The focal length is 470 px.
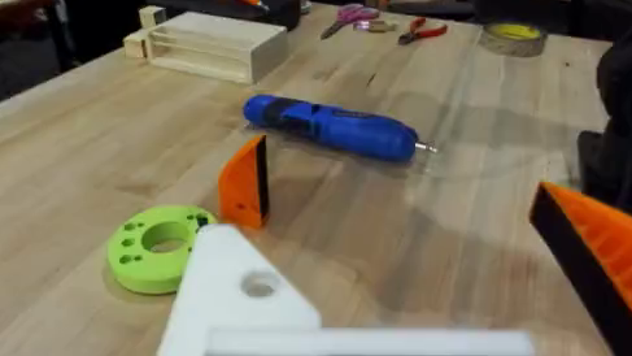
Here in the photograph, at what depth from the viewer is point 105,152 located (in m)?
0.520

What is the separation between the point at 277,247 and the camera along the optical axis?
1.325 ft

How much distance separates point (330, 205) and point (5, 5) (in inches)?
52.07

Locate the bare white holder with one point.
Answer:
[236, 299]

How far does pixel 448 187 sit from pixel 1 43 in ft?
11.883

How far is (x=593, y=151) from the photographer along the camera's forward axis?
0.498 metres

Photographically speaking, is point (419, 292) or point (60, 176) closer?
point (419, 292)

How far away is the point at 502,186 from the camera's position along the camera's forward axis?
1.571ft

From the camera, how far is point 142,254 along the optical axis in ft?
1.197

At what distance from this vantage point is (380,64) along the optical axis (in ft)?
2.424

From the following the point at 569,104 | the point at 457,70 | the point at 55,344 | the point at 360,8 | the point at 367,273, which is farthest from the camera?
the point at 360,8

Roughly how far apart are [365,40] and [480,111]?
0.294 m

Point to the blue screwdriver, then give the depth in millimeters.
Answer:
(332, 129), 508 millimeters

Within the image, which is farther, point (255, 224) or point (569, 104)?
point (569, 104)

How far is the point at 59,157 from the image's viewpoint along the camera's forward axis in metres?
0.511

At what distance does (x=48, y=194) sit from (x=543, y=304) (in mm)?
447

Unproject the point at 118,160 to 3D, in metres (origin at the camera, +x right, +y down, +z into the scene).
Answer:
(-0.212, -0.019, 0.508)

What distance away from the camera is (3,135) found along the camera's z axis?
0.545 metres

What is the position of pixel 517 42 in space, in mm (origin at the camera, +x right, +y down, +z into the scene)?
(331, -223, 769)

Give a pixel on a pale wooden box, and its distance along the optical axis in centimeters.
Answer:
(212, 46), 67.8 centimeters
